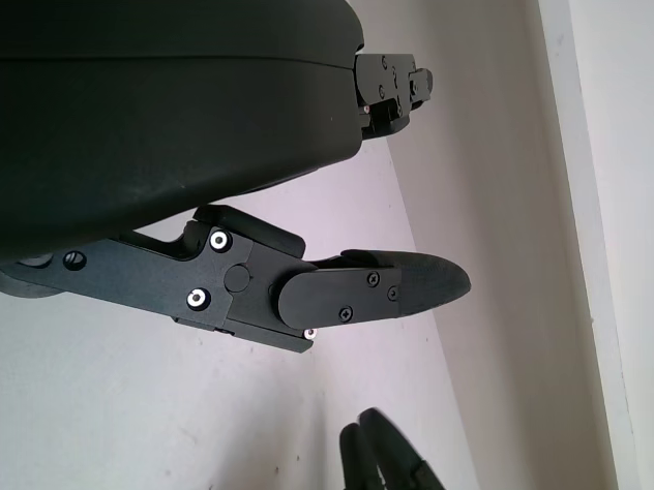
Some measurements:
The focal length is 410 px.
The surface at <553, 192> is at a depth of 43.5 cm.
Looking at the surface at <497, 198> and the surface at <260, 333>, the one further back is the surface at <497, 198>.
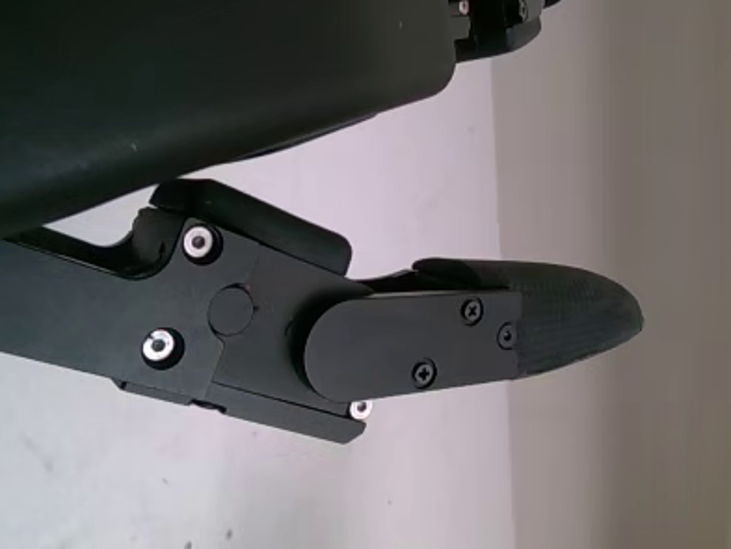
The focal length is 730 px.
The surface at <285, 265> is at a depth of 8.6 cm.
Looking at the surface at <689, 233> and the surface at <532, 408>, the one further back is the surface at <532, 408>.
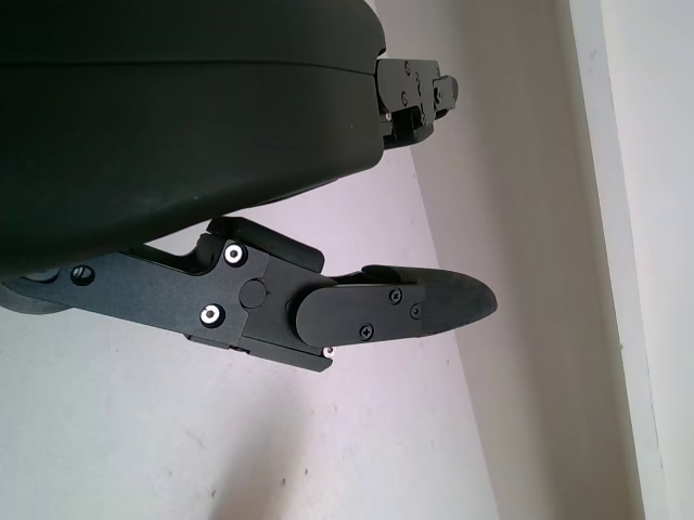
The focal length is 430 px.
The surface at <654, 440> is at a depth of 45.9 cm.
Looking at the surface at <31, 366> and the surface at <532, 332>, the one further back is the surface at <532, 332>.
